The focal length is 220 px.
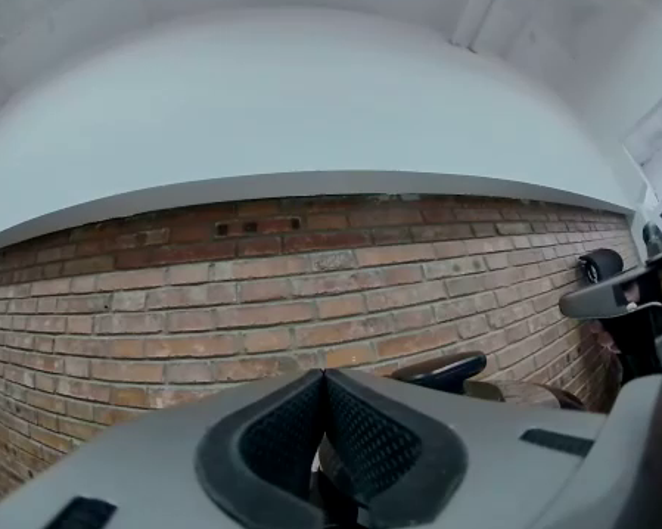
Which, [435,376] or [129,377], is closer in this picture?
[435,376]

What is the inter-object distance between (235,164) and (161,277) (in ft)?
1.114

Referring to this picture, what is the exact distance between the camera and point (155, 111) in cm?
47.8

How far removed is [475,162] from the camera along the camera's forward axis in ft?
1.867

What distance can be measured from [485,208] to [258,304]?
806 mm

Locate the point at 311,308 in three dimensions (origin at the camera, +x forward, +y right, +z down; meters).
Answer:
(0.511, -0.044, 0.103)

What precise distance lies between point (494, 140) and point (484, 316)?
607mm

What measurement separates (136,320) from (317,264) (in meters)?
0.481

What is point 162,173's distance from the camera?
418mm

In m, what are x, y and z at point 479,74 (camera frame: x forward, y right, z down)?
(0.885, 0.846, -1.055)

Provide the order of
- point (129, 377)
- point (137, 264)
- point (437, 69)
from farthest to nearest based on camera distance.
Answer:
1. point (437, 69)
2. point (137, 264)
3. point (129, 377)

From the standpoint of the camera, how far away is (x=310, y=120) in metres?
0.522

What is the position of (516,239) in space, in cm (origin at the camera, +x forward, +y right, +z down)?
(68.2, 67.6, -8.7)

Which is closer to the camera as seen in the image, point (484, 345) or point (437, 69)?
point (484, 345)

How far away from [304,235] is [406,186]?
0.308 metres

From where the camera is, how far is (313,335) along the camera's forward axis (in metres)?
0.490

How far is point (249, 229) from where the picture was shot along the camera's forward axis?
1.825 feet

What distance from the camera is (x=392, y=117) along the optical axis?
57.5 centimetres

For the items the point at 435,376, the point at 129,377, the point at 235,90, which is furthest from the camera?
the point at 235,90

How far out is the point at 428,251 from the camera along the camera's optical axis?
60.8 cm

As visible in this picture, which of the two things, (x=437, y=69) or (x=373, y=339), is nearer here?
(x=373, y=339)

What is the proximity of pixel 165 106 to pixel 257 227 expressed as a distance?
0.492m

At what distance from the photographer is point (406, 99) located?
0.622 meters
